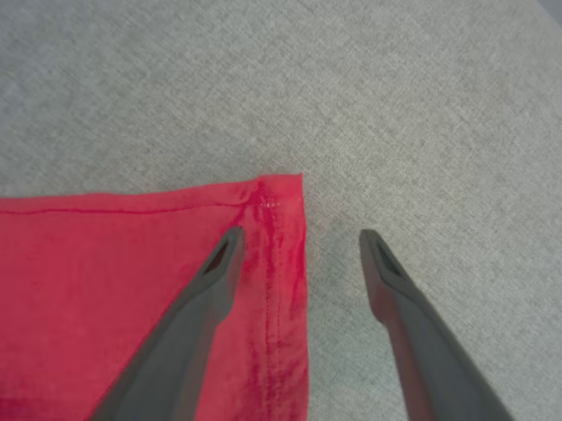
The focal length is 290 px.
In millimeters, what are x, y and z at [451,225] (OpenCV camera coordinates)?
(84, 8, 139)

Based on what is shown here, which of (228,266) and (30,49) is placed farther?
(30,49)

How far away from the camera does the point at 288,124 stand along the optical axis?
0.126 m

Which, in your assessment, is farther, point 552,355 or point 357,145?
point 552,355

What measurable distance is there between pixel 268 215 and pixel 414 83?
0.095 meters

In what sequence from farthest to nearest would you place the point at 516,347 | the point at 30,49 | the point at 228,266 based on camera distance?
the point at 516,347 > the point at 30,49 > the point at 228,266

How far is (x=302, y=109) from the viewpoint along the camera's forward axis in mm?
127

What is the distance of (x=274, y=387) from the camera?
5.05 inches

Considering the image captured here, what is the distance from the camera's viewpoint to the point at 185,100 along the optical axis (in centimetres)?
12.0

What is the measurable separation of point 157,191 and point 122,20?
2.82 inches

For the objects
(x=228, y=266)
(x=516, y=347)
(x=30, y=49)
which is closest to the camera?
(x=228, y=266)

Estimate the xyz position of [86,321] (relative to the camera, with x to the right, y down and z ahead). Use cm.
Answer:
(-7.8, 4.5, 11.6)

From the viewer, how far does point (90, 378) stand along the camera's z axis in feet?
0.378

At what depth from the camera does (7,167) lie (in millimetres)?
115

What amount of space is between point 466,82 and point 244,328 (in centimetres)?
16.1

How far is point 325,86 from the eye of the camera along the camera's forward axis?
12.8cm

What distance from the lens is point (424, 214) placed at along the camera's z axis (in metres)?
0.137

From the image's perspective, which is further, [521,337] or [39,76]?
[521,337]

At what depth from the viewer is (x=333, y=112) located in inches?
5.07

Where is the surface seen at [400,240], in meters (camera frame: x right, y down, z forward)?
(0.056, 0.014, 0.135)

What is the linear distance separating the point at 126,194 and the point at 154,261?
3.0cm

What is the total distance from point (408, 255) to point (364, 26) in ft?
0.361

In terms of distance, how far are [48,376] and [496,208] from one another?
21.8 centimetres
